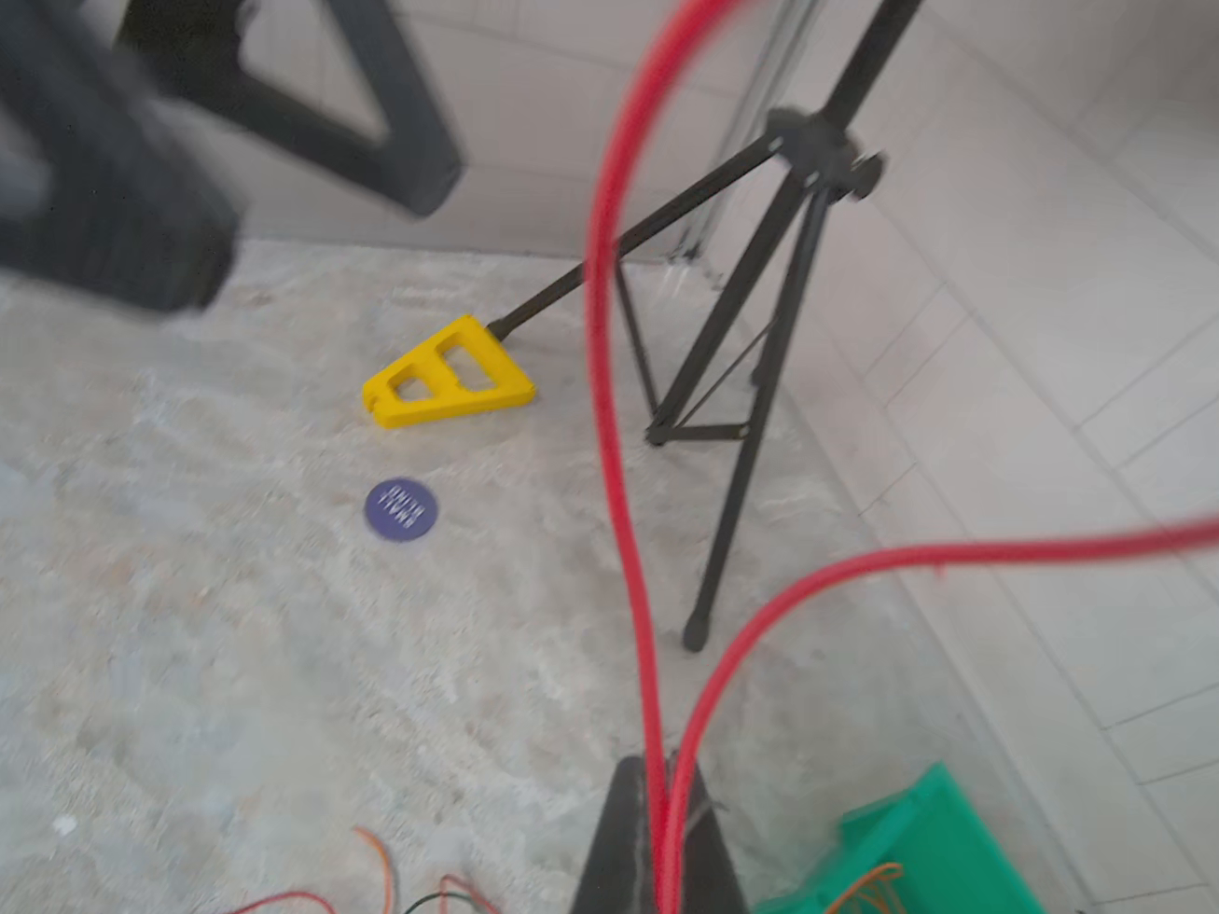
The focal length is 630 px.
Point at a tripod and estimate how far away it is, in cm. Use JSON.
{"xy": [831, 173], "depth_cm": 36.6}
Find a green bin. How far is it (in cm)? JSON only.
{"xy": [962, 889], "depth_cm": 39.1}
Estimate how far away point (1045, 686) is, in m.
0.51
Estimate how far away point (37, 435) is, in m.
0.40
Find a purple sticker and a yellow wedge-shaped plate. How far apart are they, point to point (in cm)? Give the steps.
Purple sticker: pixel (402, 504), depth ≈ 46.0 cm
Yellow wedge-shaped plate: pixel (451, 399), depth ≈ 51.6 cm
Offset in the image plane ≈ 7.5 cm
Depth offset = 51.6 - 46.0 = 5.6 cm
Straight-line distance = √(offset in the image plane² + depth offset²) = √(7.5² + 5.6²) = 9.4 cm
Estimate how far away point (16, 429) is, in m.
0.40
